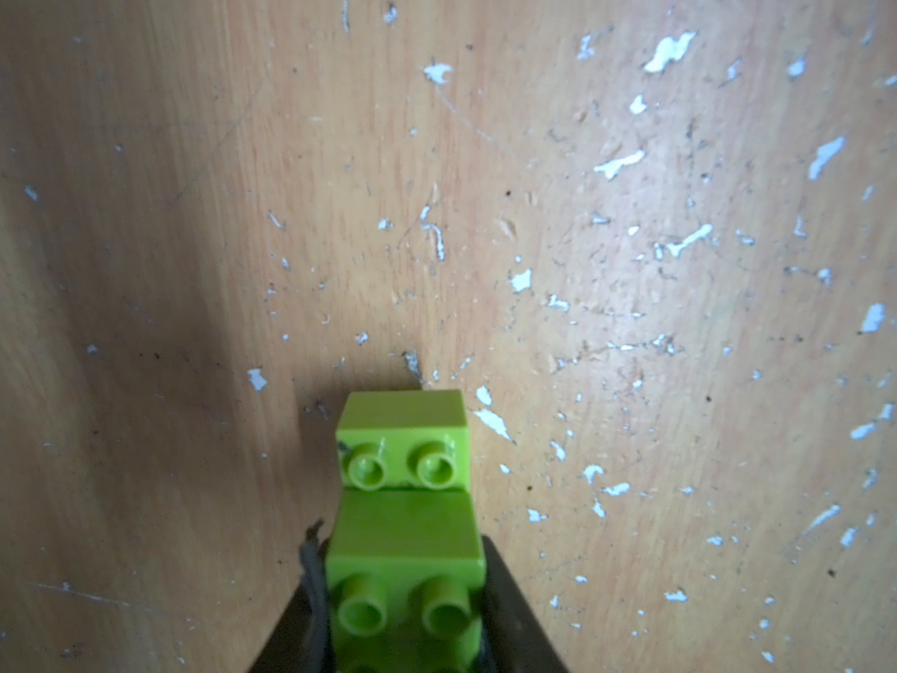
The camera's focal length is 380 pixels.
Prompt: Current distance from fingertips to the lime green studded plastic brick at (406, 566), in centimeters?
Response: 2.9 centimeters

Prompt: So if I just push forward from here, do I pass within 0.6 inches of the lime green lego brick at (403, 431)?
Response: No

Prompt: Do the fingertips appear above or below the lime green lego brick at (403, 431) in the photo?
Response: Below

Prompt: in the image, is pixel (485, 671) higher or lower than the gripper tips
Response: Lower

